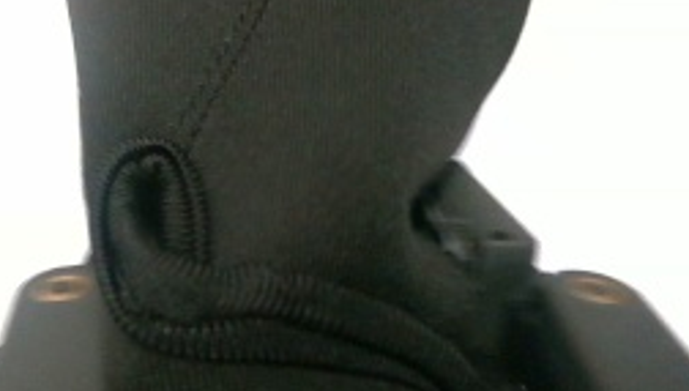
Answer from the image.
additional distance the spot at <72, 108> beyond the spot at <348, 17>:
0.037 metres
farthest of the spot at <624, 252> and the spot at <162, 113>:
the spot at <624, 252>
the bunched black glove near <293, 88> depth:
0.075 metres
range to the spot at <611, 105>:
0.137 metres
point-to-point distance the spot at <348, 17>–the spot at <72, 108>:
0.067 metres
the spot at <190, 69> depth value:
0.073 metres
